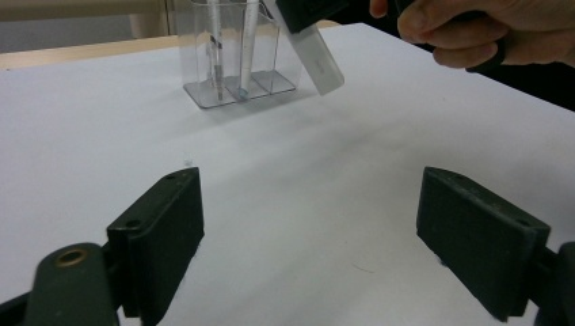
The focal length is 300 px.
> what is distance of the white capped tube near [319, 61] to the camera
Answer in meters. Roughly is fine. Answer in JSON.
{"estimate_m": 0.20}
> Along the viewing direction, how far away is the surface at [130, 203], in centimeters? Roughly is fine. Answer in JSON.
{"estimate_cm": 20}
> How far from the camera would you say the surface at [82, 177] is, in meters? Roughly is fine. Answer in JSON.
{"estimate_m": 0.21}
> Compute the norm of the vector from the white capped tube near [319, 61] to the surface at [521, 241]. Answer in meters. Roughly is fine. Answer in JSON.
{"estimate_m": 0.16}
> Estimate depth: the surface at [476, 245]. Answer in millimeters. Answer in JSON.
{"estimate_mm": 78}
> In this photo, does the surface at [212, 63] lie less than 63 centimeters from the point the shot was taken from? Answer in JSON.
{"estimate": true}
